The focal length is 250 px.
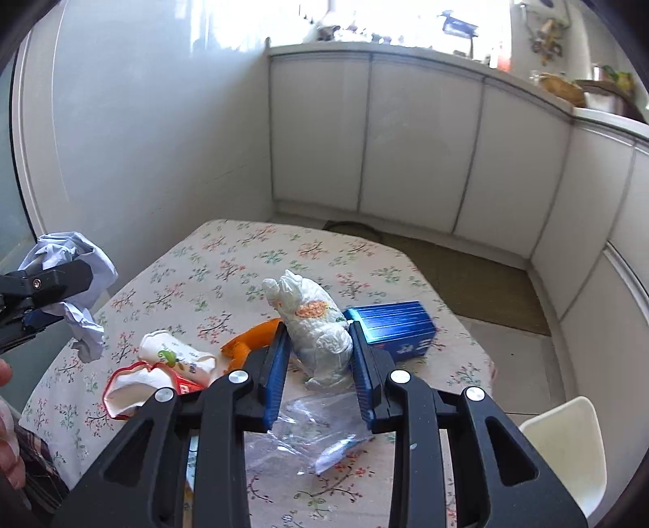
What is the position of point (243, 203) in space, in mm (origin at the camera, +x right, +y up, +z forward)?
(-289, 246, 897)

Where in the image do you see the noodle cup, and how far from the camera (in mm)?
(134, 386), 148 mm

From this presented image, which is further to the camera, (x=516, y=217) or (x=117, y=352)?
(x=516, y=217)

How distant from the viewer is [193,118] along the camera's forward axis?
543mm

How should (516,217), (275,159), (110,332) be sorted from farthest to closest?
(275,159), (516,217), (110,332)

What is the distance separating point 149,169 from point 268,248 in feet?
1.26

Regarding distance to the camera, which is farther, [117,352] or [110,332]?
[110,332]

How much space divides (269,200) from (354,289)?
32.51 inches

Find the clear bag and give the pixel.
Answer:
(308, 435)

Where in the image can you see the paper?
(101, 271)

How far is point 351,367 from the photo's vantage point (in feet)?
0.33

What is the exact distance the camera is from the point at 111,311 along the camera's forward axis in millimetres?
309

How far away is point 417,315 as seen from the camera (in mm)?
288

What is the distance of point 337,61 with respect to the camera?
2.151 feet

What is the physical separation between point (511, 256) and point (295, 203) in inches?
38.96

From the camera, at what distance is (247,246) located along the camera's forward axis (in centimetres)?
44.9

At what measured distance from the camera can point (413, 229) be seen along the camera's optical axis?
0.96 meters

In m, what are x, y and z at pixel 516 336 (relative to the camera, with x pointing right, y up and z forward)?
(0.624, -0.215, 0.588)

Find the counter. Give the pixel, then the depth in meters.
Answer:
(227, 260), 0.416 meters

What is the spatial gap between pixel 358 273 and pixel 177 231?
0.53 meters

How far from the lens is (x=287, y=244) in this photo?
1.493 feet
